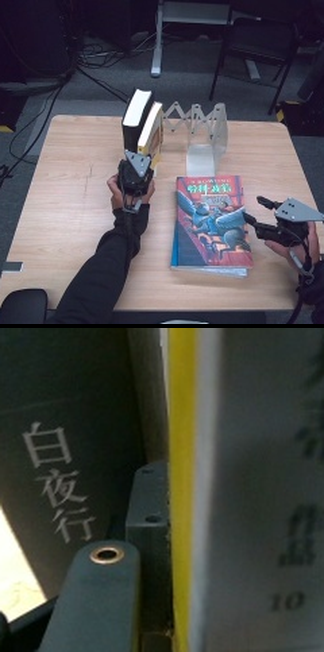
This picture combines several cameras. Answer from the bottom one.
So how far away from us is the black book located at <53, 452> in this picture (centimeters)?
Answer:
8.6cm
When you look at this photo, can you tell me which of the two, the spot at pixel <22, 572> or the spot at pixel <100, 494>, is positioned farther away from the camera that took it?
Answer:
the spot at pixel <22, 572>
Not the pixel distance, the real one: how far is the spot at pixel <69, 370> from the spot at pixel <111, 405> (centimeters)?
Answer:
1.1cm
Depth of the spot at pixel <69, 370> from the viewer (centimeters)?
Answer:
7.7cm
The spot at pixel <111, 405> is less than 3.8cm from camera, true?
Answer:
no
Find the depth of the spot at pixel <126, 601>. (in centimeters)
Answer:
6.2cm
